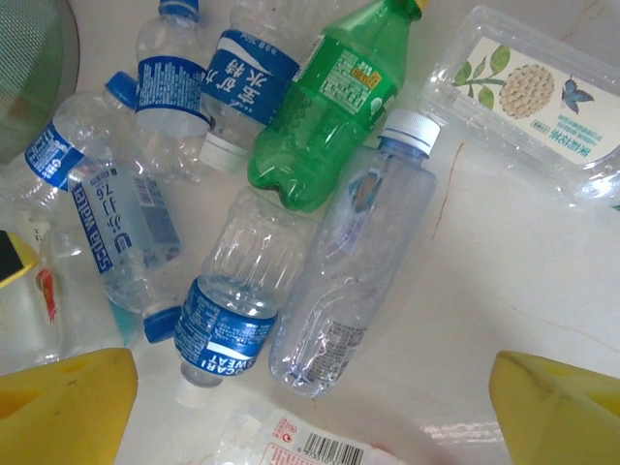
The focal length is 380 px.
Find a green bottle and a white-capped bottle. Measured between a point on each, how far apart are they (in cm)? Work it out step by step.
Green bottle: at (329, 107), depth ~ 21.9 cm
White-capped bottle: at (358, 252), depth ~ 21.9 cm
Offset in the image plane ~ 8.5 cm
Depth offset = 21.9 - 21.9 = 0.0 cm
Straight-line distance = sqrt(offset in the image plane**2 + depth offset**2) = sqrt(8.5**2 + 0.0**2) = 8.5 cm
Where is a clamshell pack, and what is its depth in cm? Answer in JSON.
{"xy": [528, 97], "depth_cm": 17.4}
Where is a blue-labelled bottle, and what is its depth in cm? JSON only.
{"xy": [232, 300], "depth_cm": 24.2}
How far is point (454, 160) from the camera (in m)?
0.24
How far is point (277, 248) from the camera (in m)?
0.24
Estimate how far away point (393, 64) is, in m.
0.22
